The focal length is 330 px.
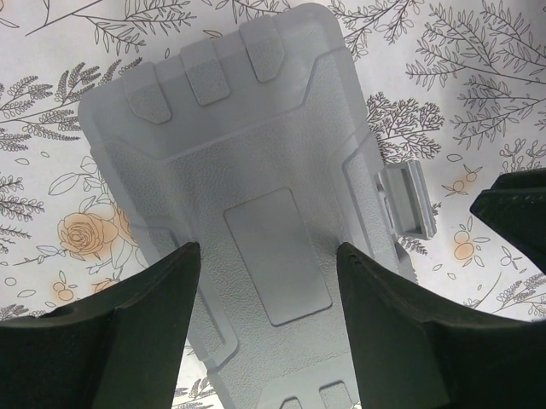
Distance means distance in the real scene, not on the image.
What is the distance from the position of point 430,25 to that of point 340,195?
0.363ft

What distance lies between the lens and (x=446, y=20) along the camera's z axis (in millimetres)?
174

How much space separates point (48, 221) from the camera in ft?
0.622

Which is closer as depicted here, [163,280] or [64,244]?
[163,280]

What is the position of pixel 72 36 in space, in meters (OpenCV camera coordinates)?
(-0.103, -0.088, 0.166)

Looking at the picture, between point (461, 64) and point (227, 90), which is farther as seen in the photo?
point (461, 64)

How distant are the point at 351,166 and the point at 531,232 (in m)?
0.079

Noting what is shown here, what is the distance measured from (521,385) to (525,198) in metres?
0.114

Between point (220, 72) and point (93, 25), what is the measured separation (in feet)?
0.290

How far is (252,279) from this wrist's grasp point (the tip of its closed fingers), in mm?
15

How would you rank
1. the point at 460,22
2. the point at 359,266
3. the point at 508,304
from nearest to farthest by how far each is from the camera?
1. the point at 359,266
2. the point at 460,22
3. the point at 508,304

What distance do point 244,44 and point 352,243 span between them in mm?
95

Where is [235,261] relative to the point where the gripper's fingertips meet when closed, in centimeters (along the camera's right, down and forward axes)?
(-1.4, 0.5, 0.1)

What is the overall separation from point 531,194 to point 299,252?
97mm

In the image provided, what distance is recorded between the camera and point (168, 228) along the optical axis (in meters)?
0.145

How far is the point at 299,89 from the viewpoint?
13.3 centimetres

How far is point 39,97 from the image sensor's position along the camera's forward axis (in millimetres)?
173

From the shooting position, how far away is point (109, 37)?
0.167 m

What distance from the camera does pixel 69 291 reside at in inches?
7.92

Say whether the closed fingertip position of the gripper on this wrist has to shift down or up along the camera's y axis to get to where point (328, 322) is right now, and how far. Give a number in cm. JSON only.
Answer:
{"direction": "down", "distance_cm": 3.7}

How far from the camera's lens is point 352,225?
0.149 m

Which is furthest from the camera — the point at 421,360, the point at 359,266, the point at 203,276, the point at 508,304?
the point at 508,304

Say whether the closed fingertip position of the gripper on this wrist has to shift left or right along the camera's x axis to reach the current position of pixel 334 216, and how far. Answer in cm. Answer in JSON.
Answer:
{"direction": "right", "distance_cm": 3.0}

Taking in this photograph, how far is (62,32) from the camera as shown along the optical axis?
0.544ft

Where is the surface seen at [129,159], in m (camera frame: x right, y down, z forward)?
(-0.060, -0.020, 0.137)

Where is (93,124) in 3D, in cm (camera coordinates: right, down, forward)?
(-7.3, -3.4, 13.3)

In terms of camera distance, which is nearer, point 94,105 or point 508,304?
point 94,105
